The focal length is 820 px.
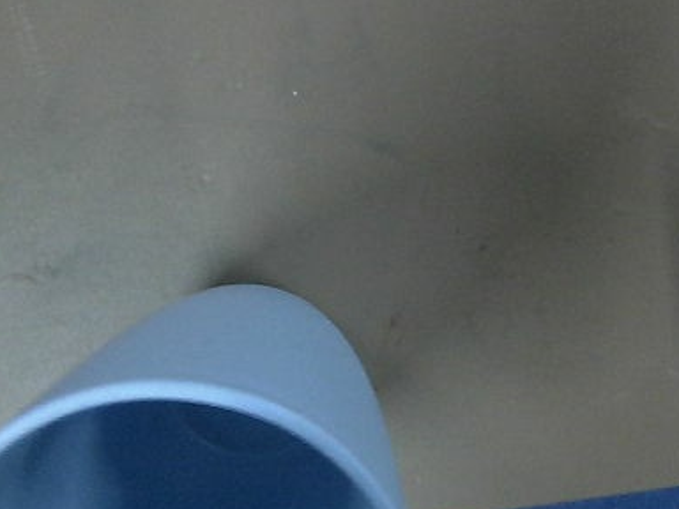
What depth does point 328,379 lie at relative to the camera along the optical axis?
0.493 ft

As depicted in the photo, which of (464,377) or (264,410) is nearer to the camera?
(264,410)

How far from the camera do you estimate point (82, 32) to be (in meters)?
0.215

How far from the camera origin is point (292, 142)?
0.216m

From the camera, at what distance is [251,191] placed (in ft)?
0.720

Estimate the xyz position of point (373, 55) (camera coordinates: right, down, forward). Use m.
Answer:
(0.009, -0.051, 0.210)

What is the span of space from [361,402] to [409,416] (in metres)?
0.074

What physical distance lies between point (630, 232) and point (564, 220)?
0.058 ft

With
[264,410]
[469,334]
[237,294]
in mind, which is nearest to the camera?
[264,410]

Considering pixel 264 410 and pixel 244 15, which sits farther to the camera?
pixel 244 15

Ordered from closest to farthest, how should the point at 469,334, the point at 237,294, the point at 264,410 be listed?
the point at 264,410
the point at 237,294
the point at 469,334

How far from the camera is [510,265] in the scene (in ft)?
0.716

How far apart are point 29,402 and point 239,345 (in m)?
0.121

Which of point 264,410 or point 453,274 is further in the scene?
point 453,274

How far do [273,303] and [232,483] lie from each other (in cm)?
5.6

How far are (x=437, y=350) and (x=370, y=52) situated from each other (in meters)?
0.081

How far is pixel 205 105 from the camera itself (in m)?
0.216

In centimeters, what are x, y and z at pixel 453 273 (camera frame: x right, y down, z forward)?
(3.1, 0.5, 22.0)

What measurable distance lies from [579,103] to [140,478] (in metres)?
0.144

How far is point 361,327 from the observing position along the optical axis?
22.4cm

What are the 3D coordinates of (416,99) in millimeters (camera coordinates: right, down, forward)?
(20, -40, 211)

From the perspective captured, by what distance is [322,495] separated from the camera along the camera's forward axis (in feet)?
0.665

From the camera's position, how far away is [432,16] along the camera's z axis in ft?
0.680
